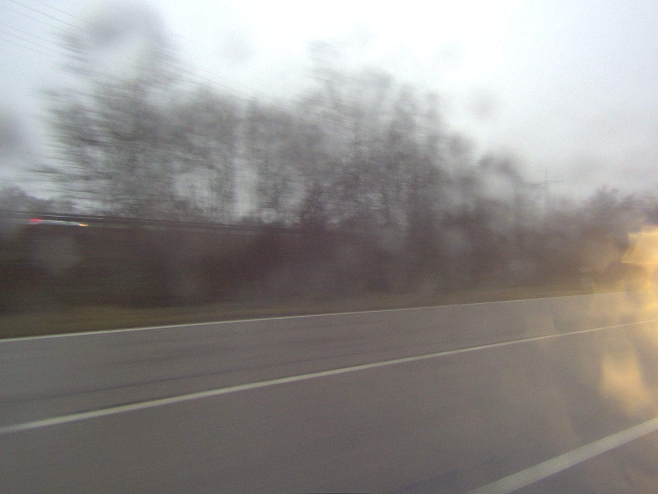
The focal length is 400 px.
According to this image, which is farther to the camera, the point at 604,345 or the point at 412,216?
the point at 412,216

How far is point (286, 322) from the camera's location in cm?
802

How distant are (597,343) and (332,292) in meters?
9.52

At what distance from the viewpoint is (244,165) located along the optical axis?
35.1m

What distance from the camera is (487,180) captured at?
3855 centimetres

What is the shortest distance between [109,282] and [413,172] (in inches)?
796

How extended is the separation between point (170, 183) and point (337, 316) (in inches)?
349

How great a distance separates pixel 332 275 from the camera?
52.8ft

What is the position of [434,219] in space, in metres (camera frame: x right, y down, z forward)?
(7.08, -1.77, 27.11)

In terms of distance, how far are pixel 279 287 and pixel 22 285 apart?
7339 millimetres

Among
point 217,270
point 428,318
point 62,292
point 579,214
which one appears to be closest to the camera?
point 428,318

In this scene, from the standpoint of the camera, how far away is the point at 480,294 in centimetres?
1344

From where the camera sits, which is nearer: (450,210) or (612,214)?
(450,210)

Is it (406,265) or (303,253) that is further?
(406,265)

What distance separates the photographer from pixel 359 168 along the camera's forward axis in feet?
72.6

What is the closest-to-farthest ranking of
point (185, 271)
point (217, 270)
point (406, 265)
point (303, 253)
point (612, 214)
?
point (185, 271)
point (217, 270)
point (303, 253)
point (406, 265)
point (612, 214)

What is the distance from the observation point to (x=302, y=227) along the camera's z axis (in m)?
16.0

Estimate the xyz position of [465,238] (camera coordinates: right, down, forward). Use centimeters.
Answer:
(812, -45, 2389)

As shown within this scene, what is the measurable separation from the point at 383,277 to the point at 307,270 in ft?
11.1

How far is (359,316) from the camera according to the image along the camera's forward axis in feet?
28.9

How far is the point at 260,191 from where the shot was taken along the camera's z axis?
30.2 meters

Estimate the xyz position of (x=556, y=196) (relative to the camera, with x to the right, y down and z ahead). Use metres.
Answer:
(17.89, -3.81, 31.35)

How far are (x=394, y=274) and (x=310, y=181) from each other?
6814 millimetres
